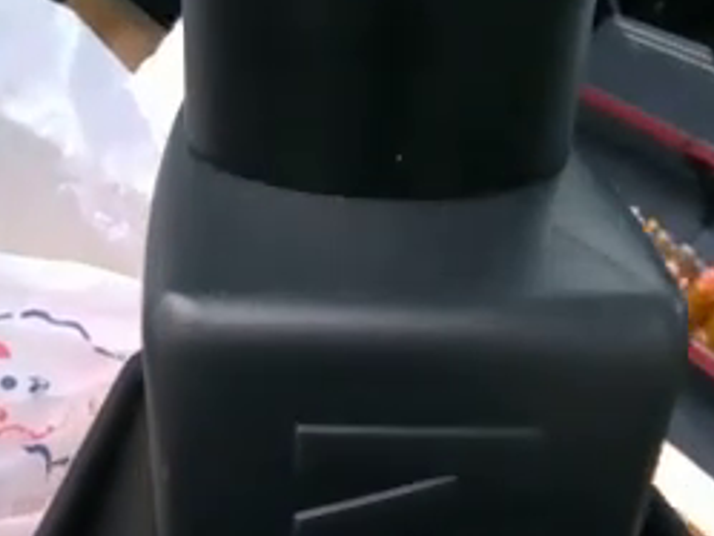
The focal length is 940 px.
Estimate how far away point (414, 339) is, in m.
0.060
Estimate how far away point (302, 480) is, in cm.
6.6
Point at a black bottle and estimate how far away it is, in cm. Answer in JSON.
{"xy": [411, 308], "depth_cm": 6.1}
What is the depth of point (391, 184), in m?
0.069
